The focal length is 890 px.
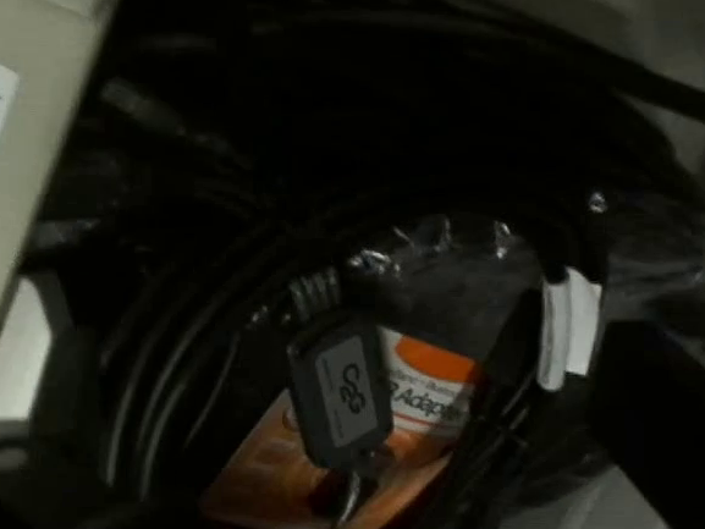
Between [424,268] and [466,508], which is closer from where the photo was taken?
[424,268]

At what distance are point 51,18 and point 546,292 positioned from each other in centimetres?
15.7

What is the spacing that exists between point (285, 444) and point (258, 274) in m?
0.072

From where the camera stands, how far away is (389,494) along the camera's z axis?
294 millimetres

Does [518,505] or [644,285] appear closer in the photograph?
[644,285]

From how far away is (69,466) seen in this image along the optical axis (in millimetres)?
108

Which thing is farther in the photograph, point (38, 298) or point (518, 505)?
point (518, 505)

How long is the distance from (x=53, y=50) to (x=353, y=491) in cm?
17.4

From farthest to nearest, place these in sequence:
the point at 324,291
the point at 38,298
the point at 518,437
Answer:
the point at 518,437 > the point at 324,291 > the point at 38,298

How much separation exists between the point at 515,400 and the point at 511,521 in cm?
10.3

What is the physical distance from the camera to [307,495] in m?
0.288

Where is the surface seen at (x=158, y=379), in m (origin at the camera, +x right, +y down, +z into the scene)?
(-0.050, 0.030, 0.225)

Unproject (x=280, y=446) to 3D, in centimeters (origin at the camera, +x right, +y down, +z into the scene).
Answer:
(-2.3, 5.7, 27.7)

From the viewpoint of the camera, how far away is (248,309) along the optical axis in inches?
9.09

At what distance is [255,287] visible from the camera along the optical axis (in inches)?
9.06

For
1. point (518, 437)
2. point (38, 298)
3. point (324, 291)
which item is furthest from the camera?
point (518, 437)

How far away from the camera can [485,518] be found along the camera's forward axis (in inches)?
12.80

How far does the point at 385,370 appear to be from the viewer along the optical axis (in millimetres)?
256

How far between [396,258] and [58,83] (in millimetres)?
113

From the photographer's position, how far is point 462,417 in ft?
0.946

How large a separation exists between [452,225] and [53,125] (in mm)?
118

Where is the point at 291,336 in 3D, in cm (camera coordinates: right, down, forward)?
(-1.7, 2.0, 24.2)

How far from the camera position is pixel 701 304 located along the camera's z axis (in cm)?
28.7
